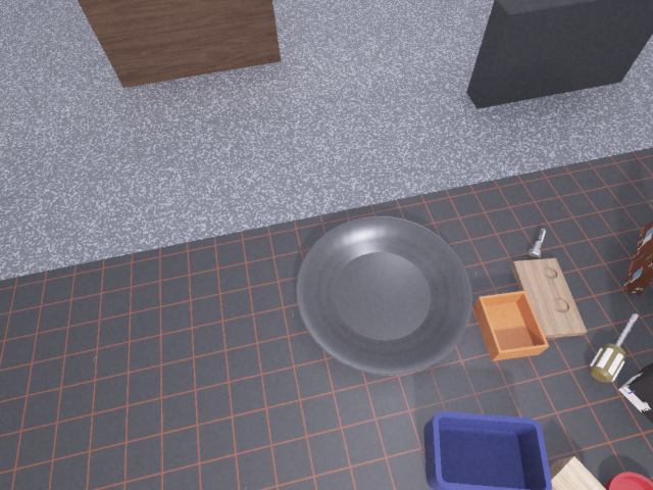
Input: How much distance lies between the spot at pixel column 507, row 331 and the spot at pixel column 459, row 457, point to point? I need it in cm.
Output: 15.2 cm
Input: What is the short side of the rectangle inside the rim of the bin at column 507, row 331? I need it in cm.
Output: 4.9 cm
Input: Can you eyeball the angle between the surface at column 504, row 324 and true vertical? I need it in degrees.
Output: 90 degrees
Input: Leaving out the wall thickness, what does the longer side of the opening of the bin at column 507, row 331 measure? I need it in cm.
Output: 6.1 cm
